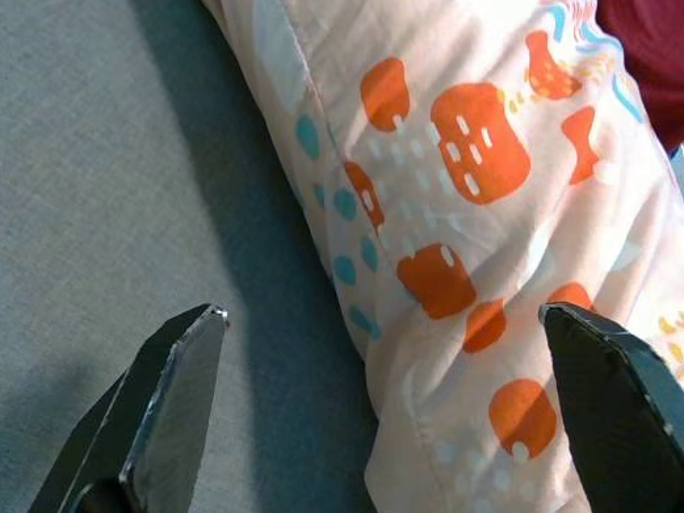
Depth-wise, which is further back, the spot at (7, 352) or the patterned pillow at (477, 165)? If something is missing from the image, reply null. patterned pillow at (477, 165)
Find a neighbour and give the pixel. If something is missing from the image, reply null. null
If I'm looking through this camera, how far away is the spot at (263, 437)? [meters] 0.212
